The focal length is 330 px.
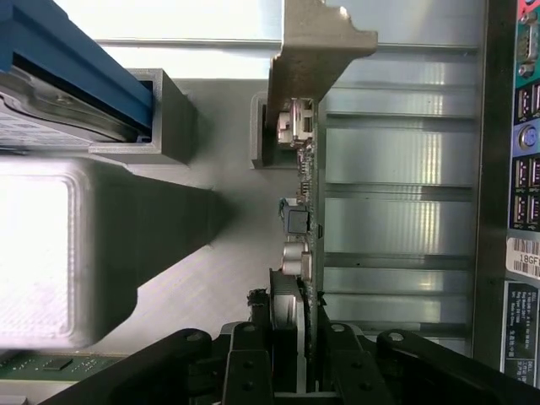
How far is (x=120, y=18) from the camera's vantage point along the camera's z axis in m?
0.190

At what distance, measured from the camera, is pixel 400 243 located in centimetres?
18.8

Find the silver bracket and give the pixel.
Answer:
[311,51]

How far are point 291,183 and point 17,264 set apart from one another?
0.149 metres

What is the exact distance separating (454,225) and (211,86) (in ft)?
0.517

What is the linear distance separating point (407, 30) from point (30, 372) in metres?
0.271

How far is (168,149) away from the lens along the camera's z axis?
0.153m

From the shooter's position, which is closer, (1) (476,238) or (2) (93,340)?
(2) (93,340)

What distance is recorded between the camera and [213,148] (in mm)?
186

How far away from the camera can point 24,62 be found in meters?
0.074

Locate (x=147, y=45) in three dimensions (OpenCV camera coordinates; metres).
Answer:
(-0.070, -0.093, 0.190)

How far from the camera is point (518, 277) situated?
16.2 centimetres

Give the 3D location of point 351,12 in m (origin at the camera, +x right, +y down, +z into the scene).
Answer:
(0.046, -0.110, 0.186)

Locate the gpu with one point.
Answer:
(309,212)

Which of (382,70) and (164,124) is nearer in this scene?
(164,124)

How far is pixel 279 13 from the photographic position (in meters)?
0.187

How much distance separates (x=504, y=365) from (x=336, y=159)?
0.461 feet

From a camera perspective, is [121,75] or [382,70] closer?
[121,75]

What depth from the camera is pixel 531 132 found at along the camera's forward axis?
156 mm
